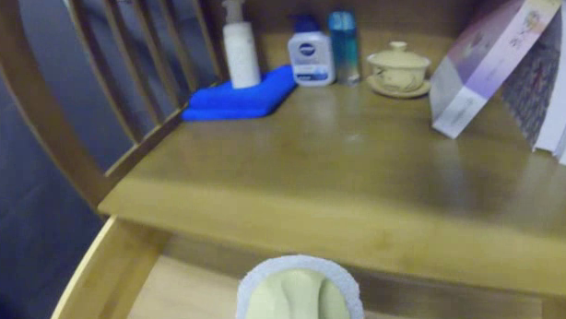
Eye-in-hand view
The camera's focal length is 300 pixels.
So which is further, the lidded cup located at (400,69) or the white pump bottle located at (241,46)?
Answer:
white pump bottle
how far between the bench located at (351,175) and the pulled-out drawer located at (93,304)
Report lengths in millimetres.
Answer:
316
Tell me the distance from the viewpoint to the blue cloth located at (241,100). Report lengths in millimetres.
Answer:
384
Distance from camera: which is greater, the pulled-out drawer located at (93,304) or the surface at (542,235)?
Answer:
pulled-out drawer located at (93,304)
Hey, which is nearer the camera, the bench located at (351,175) or the surface at (170,106)?
Answer:
bench located at (351,175)
Tell me the distance from the camera to the surface at (419,255). Report lengths in millimetres.
Answer:
175
Which is the more distant of the surface at (493,73) and the surface at (273,50)?
Answer:
surface at (273,50)
Let me know the depth of the surface at (207,189). Report lengths in millimetres.
Answer:
274
